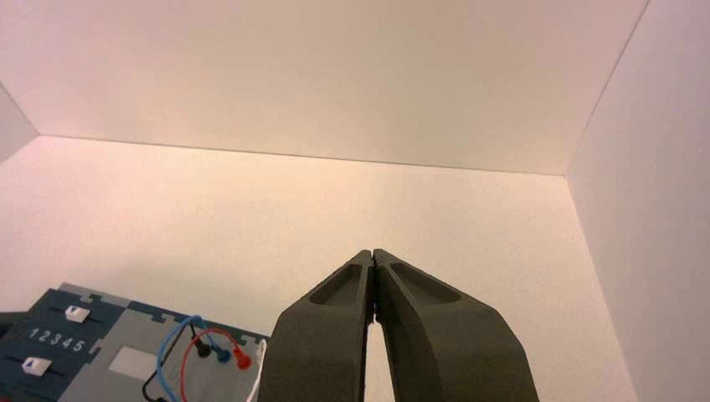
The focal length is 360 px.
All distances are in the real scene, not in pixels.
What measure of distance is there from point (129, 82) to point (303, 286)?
52.6 centimetres

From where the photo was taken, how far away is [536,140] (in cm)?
61.3

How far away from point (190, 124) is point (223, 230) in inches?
10.74

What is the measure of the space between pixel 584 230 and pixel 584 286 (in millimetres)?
104

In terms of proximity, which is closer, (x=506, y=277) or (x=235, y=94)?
(x=506, y=277)

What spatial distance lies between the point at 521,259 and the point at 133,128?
2.600 ft

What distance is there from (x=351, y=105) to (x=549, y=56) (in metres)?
0.31

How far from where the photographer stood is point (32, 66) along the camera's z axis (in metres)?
0.69

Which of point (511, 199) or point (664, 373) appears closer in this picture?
point (664, 373)

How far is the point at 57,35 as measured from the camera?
636mm

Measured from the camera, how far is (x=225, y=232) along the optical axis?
0.58 meters

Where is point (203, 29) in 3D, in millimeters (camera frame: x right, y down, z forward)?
(-240, -284, 579)

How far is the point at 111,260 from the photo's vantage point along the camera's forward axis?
0.55 m

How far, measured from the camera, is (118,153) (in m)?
0.74

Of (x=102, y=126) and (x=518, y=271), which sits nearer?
(x=518, y=271)

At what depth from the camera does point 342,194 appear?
63.4cm

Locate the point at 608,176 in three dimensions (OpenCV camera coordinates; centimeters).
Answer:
(37.3, -3.9, 50.9)

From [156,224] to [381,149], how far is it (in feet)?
1.38

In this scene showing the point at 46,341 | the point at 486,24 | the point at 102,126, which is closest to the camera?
the point at 46,341

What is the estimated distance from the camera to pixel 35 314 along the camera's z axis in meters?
0.40

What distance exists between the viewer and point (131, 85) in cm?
67.9

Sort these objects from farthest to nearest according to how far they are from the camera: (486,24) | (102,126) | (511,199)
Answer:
(102,126) → (511,199) → (486,24)

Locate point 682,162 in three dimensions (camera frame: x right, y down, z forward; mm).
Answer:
(358, -43, 380)
